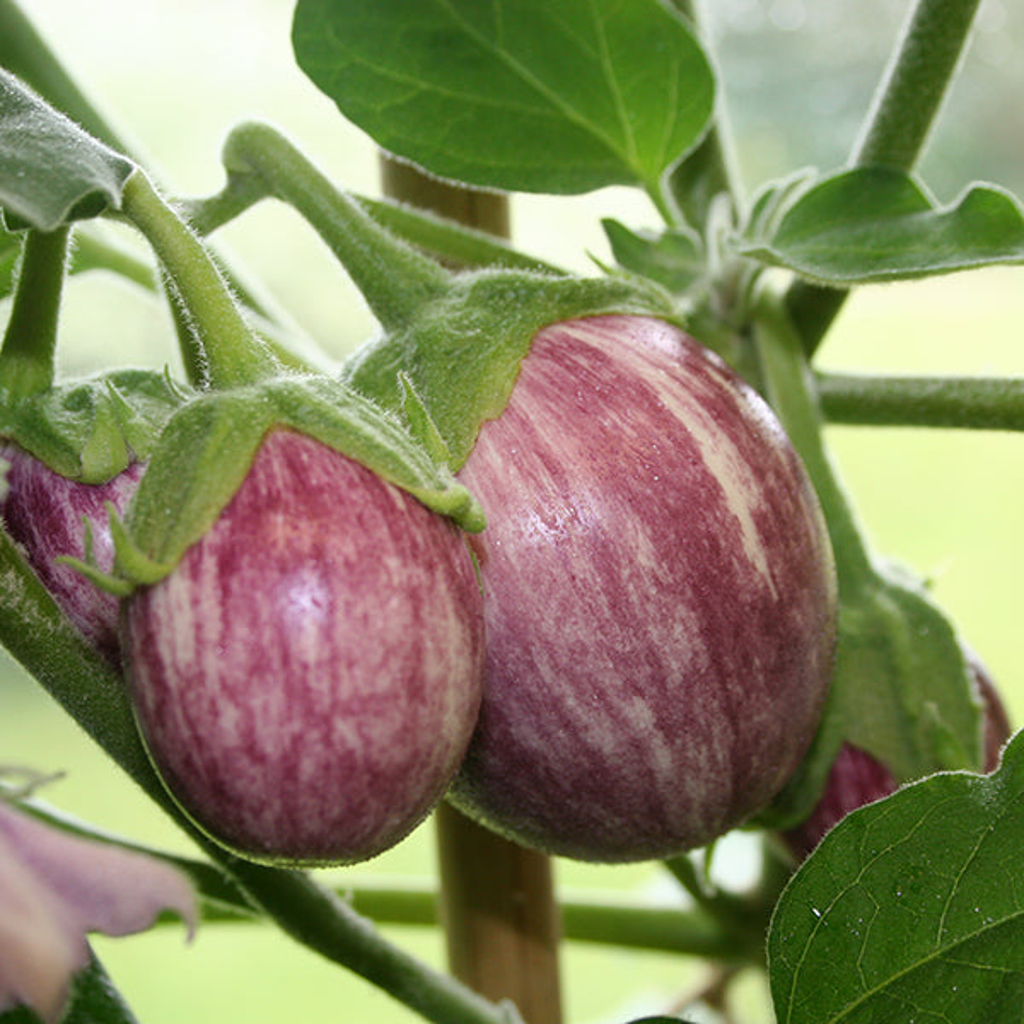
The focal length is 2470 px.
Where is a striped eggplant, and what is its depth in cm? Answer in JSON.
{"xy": [640, 598], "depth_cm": 33.8}
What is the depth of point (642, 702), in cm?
34.2
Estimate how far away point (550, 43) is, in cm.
39.2
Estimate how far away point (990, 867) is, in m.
0.355
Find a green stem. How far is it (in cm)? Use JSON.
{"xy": [808, 434], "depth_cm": 41.7}
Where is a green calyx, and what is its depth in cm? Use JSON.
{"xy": [429, 297], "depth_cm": 36.8}
